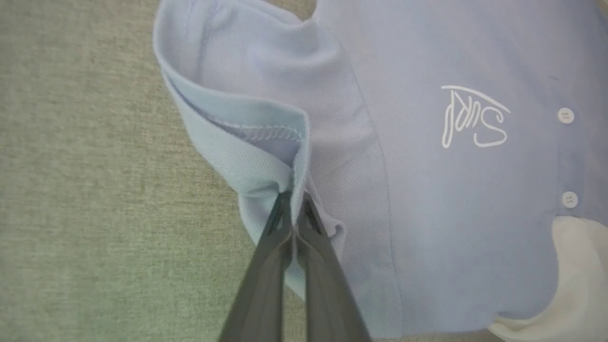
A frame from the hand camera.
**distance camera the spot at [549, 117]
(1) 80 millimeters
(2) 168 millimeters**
2

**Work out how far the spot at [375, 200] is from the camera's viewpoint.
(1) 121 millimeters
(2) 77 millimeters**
1

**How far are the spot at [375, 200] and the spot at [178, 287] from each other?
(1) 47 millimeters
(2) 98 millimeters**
2

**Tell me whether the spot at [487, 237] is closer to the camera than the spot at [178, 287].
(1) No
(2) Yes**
1

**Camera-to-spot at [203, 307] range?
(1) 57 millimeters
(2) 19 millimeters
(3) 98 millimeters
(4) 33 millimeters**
3

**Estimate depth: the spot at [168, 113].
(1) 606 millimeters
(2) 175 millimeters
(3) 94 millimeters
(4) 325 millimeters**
3

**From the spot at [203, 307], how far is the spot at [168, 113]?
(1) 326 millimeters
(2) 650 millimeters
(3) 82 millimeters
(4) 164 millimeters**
3

